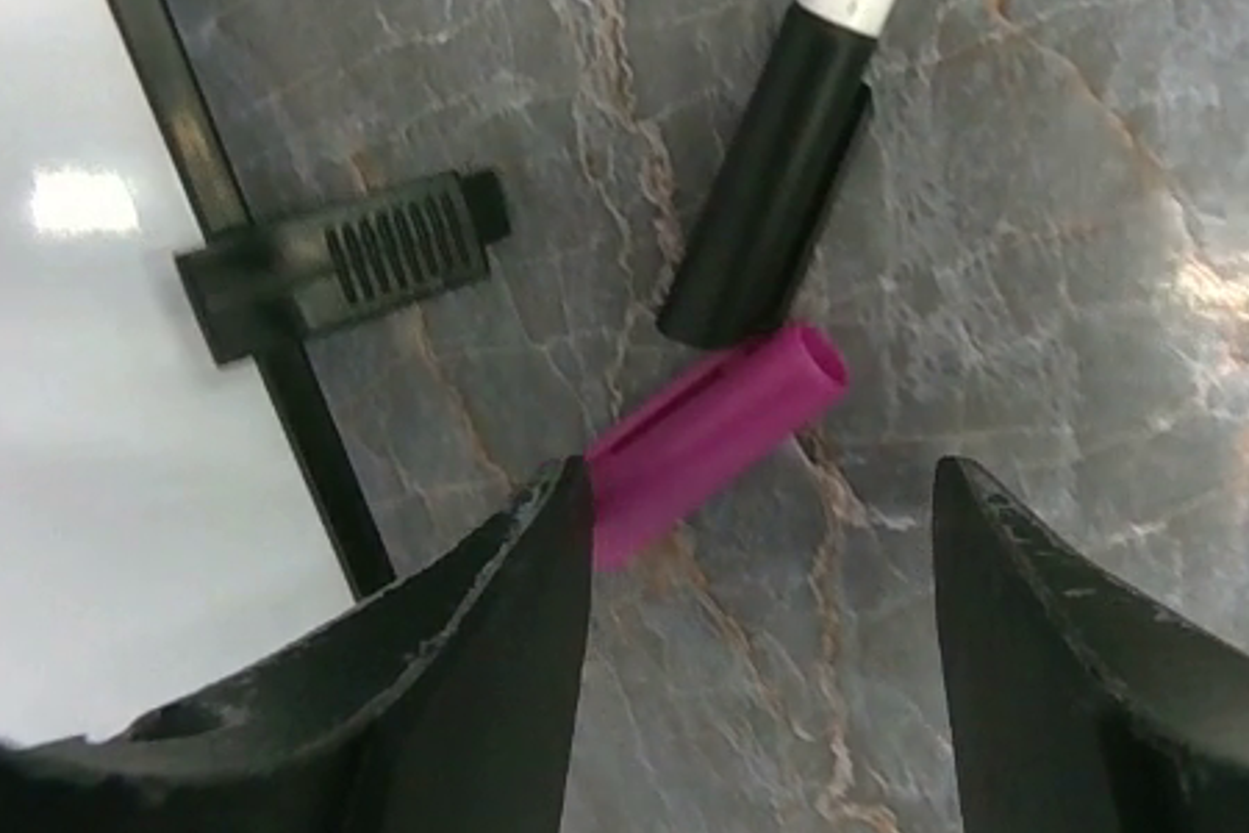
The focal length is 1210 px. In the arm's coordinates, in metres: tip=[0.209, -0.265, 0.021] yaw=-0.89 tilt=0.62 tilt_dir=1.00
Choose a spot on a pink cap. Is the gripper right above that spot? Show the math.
Pink cap: pixel (731, 409)
Where the gripper would land: (780, 451)
Error right in the picture ~ -0.004 m
Error up in the picture ~ 0.009 m
Picture right, in the arm's axes = (cos(yaw), sin(yaw)) = (cos(-0.89), sin(-0.89)) = (0.629, -0.777)
Picture up, in the arm's axes = (-sin(yaw), cos(yaw)) = (0.777, 0.629)
Move = error right * picture right + error up * picture up = -0.004 * (0.629, -0.777) + 0.009 * (0.777, 0.629) = (0.004, 0.009) m
Goal = tip + move = (0.209, -0.265) + (0.004, 0.009) = (0.213, -0.256) m
Length of the move = sqrt(0.004**2 + 0.009**2) = 0.010 m
Lined up (within 0.02 m)? 0.010 < 0.02, so yes
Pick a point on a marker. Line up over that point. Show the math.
Marker: pixel (797, 131)
Where the gripper would land: (780, 451)
Error right in the picture ~ 0.004 m
Error up in the picture ~ 0.043 m
Picture right, in the arm's axes = (cos(yaw), sin(yaw)) = (cos(-0.89), sin(-0.89)) = (0.629, -0.777)
Picture up, in the arm's axes = (-sin(yaw), cos(yaw)) = (0.777, 0.629)
Move = error right * picture right + error up * picture up = 0.004 * (0.629, -0.777) + 0.043 * (0.777, 0.629) = (0.036, 0.024) m
Goal = tip + move = (0.209, -0.265) + (0.036, 0.024) = (0.245, -0.241) m
Length of the move = sqrt(0.036**2 + 0.024**2) = 0.043 m
Lined up before the move (within 0.02 m)? 0.043 >= 0.02, so no
